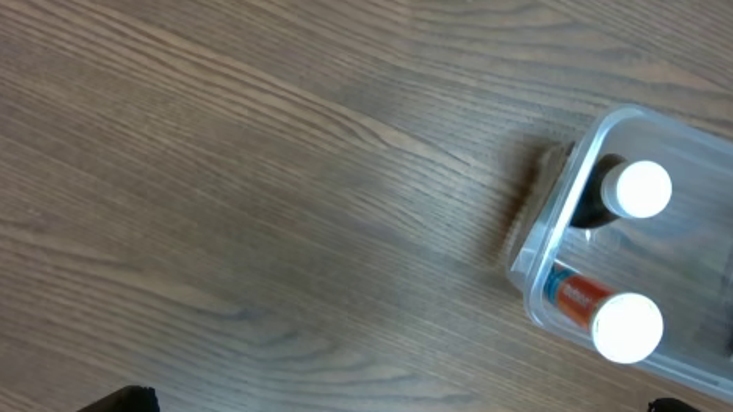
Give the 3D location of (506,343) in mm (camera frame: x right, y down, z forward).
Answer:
(106, 104, 371)

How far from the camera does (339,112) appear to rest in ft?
1.205

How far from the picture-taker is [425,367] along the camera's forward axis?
37.2 centimetres

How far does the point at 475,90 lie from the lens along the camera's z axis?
366 mm

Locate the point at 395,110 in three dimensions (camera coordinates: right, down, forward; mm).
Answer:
(21, -68, 367)

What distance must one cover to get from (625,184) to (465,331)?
0.555 feet

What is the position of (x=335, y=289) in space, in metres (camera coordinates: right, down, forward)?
(-0.022, 0.061, 0.371)

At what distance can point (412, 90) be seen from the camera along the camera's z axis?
14.43 inches

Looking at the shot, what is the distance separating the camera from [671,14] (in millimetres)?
364

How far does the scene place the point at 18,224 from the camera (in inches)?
14.57

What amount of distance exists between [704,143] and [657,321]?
108mm

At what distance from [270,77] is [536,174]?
203mm

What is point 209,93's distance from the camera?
14.45 inches

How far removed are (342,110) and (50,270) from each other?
23.5cm

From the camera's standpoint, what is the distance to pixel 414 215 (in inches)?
14.53

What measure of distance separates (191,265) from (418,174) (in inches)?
6.90

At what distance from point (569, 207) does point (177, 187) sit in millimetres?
262

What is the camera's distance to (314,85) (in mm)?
367
